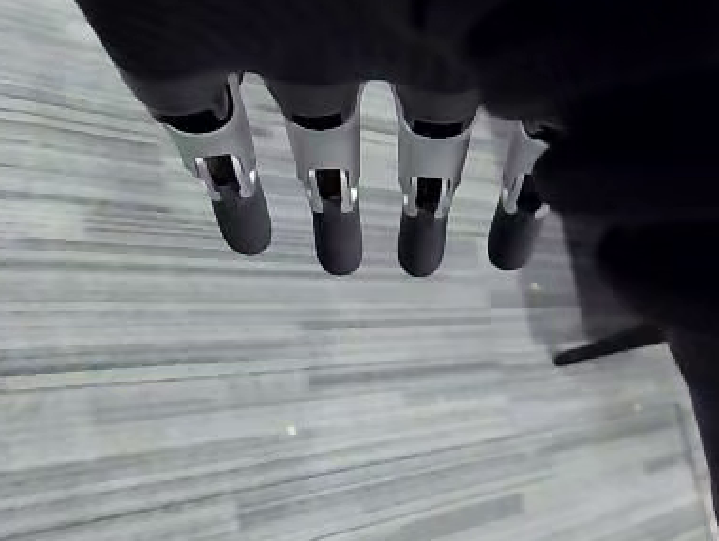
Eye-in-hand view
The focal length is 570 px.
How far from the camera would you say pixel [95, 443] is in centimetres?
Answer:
Approximately 56.7 centimetres.
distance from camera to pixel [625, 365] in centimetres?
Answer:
Approximately 99.2 centimetres.
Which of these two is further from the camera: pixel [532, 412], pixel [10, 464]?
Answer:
Pixel [532, 412].
